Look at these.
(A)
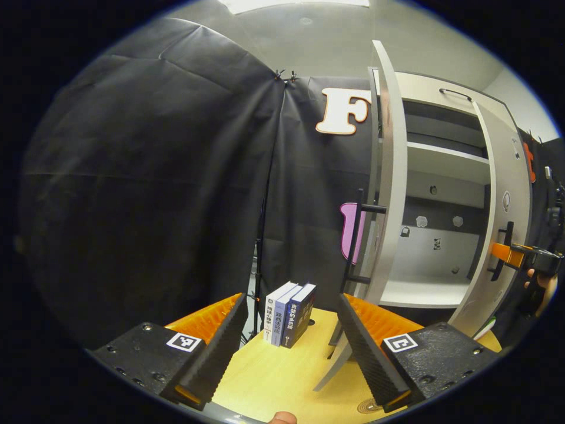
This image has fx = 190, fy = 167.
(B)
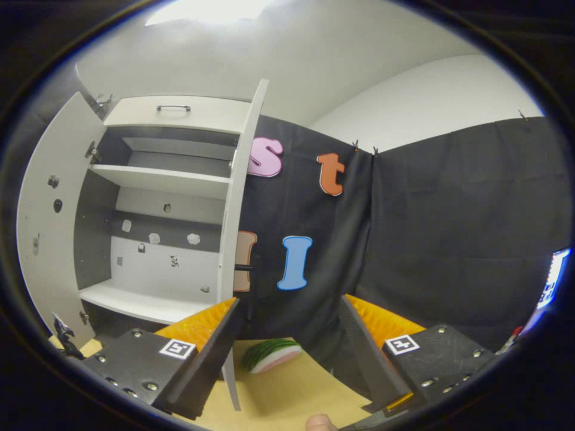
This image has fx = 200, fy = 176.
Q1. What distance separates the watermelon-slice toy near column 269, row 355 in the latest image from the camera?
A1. Approx. 0.475 meters.

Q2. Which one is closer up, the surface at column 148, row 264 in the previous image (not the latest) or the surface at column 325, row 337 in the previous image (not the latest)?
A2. The surface at column 148, row 264 in the previous image (not the latest).

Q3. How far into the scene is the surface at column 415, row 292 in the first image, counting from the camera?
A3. Approx. 0.375 meters.

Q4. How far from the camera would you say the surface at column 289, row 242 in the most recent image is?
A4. Approx. 0.850 meters.

